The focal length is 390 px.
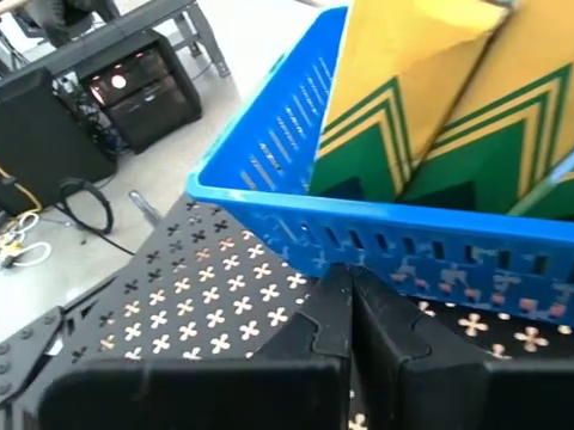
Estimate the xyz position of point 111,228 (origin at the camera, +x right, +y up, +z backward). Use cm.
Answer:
(-84.1, -6.7, -192.5)

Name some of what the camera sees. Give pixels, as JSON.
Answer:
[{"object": "large black perforated-metal rack", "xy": [168, 312]}, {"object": "yellow-and-green cardboard crayon boxes", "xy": [468, 108]}]

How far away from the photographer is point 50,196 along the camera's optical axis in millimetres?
2145

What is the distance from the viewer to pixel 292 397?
3.5cm

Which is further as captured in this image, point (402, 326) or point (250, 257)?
point (250, 257)

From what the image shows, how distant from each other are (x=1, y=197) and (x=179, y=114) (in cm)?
100.6

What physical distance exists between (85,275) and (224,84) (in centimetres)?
146.8

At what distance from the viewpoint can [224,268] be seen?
337 mm

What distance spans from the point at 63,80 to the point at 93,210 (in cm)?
67.9

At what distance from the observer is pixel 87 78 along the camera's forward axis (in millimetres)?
2046

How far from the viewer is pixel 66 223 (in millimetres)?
2105

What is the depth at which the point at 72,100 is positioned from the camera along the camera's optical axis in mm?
2084

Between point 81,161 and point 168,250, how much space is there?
2033mm

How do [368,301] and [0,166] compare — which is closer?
[368,301]

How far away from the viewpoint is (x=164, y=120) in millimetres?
2327

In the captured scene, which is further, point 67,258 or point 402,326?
point 67,258

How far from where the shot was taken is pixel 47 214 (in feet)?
7.300

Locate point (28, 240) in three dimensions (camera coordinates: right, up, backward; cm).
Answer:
(-136.0, -13.6, -212.4)
